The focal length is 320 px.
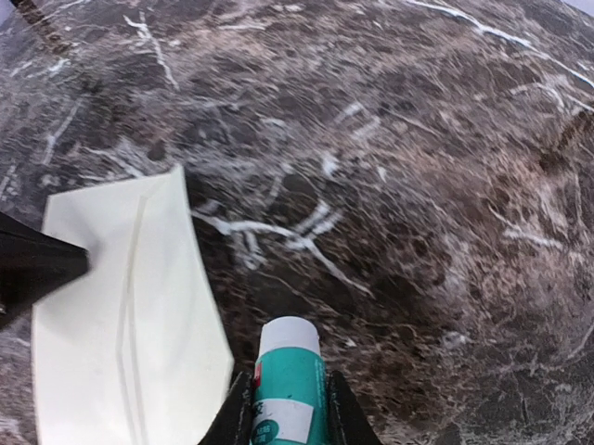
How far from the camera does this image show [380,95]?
0.194m

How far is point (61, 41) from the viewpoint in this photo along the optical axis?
0.281 m

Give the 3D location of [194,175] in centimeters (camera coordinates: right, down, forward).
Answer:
(-5.8, -2.9, 19.0)

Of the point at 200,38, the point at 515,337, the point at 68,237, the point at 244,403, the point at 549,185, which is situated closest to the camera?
the point at 244,403

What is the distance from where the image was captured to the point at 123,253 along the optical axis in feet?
0.584

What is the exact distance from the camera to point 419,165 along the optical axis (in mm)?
176

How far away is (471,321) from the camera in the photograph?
14.5 centimetres

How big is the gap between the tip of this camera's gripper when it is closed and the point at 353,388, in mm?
66

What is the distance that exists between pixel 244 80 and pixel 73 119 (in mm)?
158

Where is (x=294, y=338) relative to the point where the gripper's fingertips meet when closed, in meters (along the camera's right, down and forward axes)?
(0.002, -0.014, 0.005)

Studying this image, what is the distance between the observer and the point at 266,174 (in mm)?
184

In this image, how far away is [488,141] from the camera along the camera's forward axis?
176 millimetres

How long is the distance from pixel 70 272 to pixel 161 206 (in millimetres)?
70

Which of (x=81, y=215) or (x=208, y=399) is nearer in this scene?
(x=208, y=399)

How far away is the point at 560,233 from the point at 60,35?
0.545 m

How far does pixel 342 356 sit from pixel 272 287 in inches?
2.00

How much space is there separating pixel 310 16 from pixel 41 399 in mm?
361

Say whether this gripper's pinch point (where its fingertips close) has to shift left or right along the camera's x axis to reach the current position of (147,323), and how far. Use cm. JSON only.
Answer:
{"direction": "left", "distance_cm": 8.1}

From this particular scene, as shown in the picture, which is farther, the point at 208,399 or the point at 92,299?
the point at 92,299

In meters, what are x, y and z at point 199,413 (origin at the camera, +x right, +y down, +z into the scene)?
(-0.048, 0.101, 0.144)

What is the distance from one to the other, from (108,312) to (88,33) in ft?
1.041

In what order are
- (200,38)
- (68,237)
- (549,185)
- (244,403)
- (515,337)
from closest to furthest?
1. (244,403)
2. (515,337)
3. (549,185)
4. (68,237)
5. (200,38)

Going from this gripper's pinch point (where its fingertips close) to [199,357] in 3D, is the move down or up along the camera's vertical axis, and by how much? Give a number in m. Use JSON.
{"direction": "down", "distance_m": 0.019}

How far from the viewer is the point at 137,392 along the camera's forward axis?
0.150 m

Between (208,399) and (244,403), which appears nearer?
(244,403)

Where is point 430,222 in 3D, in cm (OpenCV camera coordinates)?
(7.8, 0.0, 16.4)

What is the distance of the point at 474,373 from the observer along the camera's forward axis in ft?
0.445
